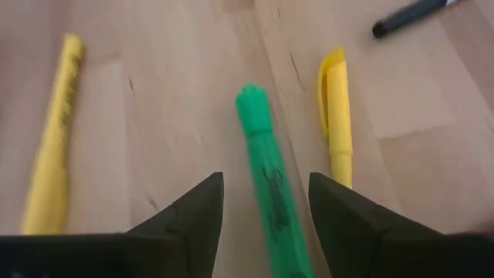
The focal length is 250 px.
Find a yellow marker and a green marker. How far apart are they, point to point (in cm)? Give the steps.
Yellow marker: at (338, 116), depth ~ 13.4 cm
Green marker: at (262, 161), depth ~ 12.2 cm
Difference in the image plane ~ 4.7 cm
Depth difference = 13.4 - 12.2 = 1.2 cm
Distance = sqrt(difference in the image plane**2 + depth difference**2) = sqrt(4.7**2 + 1.2**2) = 4.9 cm
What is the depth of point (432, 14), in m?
0.158
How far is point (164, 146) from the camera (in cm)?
14.2
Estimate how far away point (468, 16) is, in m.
0.157
